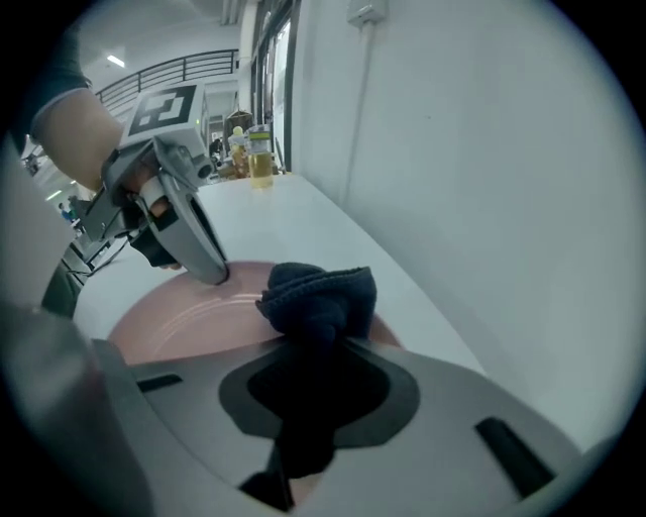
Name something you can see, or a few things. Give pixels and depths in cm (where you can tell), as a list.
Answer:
- plate [181,320]
- cloth [318,296]
- bottle [260,161]: 34.6 cm

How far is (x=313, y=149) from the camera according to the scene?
445 millimetres

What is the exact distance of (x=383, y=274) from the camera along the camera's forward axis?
21.4 cm

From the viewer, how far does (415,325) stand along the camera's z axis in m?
0.161

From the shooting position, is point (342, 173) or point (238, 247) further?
point (342, 173)

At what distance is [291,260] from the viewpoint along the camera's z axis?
0.725 feet

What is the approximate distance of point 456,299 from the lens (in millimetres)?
197

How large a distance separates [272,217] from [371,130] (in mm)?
280

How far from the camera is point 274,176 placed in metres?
0.487

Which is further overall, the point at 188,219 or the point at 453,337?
the point at 453,337

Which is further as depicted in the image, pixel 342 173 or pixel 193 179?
pixel 342 173

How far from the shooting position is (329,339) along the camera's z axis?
9.6 cm

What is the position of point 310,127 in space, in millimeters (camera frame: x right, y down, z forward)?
(-54, -449, 422)

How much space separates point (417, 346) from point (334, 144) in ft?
1.573

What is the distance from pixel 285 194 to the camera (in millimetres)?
374

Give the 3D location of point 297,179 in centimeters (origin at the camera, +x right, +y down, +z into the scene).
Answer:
(-9.7, -26.7, 47.0)

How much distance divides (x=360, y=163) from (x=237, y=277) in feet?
1.126

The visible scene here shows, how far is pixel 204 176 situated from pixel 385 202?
1.001 ft
